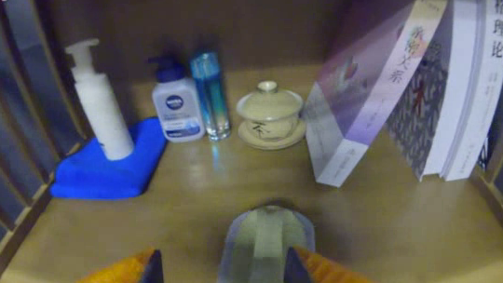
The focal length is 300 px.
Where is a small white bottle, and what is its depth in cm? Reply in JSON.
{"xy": [174, 94], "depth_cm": 37.1}
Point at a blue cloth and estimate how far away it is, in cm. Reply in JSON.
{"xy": [95, 178], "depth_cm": 33.5}
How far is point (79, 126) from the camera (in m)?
0.436
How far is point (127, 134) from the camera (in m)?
0.387
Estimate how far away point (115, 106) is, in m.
0.365
